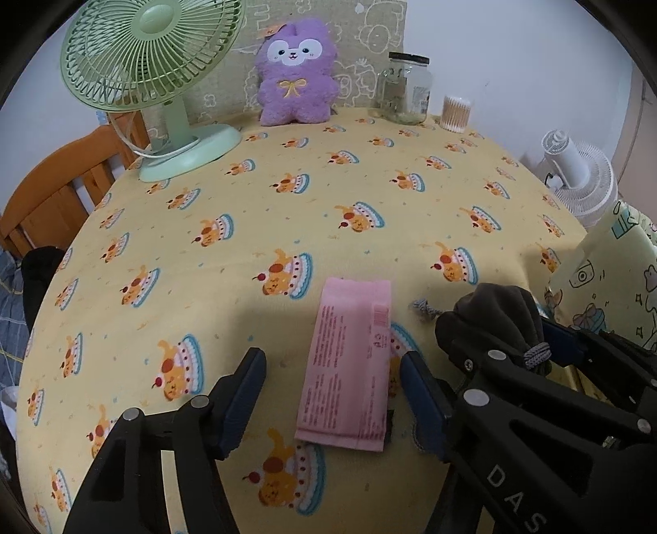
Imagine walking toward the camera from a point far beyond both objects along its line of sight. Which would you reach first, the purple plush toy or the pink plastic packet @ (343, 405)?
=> the purple plush toy
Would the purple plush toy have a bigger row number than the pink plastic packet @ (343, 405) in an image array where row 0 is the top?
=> no
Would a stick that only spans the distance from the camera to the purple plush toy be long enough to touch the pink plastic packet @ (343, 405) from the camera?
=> yes
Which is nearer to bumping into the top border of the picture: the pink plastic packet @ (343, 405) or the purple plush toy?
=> the purple plush toy
